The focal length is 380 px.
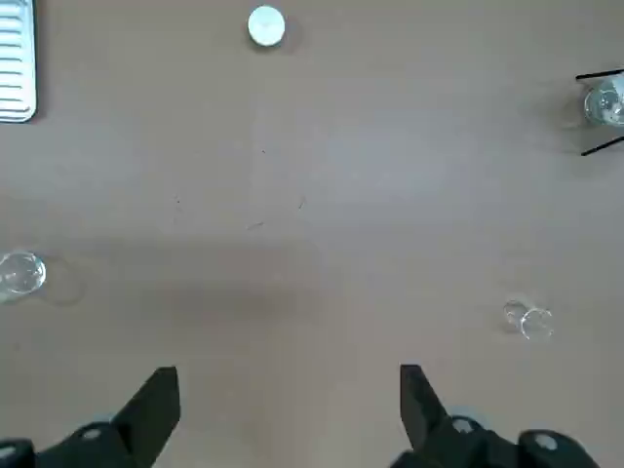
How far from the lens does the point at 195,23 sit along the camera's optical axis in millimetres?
565

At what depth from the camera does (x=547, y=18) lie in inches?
22.17

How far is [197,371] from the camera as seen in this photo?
0.62m

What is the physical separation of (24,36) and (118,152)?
0.21 meters

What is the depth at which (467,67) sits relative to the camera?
0.57 m

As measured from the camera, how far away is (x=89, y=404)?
2.059 ft

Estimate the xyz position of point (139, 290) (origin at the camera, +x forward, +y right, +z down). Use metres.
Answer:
(0.607, -0.280, 0.088)

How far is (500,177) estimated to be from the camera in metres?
0.59

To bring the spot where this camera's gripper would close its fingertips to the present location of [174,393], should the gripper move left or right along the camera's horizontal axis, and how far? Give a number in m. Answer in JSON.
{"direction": "left", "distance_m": 0.043}

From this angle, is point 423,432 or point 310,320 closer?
point 423,432

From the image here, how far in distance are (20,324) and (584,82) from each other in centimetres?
97.1

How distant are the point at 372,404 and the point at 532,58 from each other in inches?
23.66

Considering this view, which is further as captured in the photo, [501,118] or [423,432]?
[501,118]

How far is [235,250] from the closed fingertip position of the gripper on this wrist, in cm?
46.0

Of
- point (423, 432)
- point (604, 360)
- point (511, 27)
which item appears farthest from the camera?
point (604, 360)

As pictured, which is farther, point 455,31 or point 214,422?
point 214,422

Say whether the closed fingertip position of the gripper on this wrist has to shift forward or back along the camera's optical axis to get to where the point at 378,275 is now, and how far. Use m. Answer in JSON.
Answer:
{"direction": "forward", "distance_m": 0.448}

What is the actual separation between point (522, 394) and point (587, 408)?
0.11 metres

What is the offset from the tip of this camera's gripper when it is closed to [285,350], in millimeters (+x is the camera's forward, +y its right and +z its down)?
(461, -37, 133)

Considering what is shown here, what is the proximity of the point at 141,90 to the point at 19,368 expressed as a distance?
499 millimetres

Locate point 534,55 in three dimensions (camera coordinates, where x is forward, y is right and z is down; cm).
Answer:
(56.8, 33.6, -27.4)

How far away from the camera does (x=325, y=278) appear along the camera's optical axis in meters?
0.60

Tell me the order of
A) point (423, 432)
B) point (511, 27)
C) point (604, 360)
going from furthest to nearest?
point (604, 360) → point (511, 27) → point (423, 432)

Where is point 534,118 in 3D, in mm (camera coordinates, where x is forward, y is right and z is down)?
(578, 342, -181)

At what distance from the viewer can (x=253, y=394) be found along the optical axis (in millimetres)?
624

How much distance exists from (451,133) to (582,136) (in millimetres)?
203

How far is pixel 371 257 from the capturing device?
600 mm
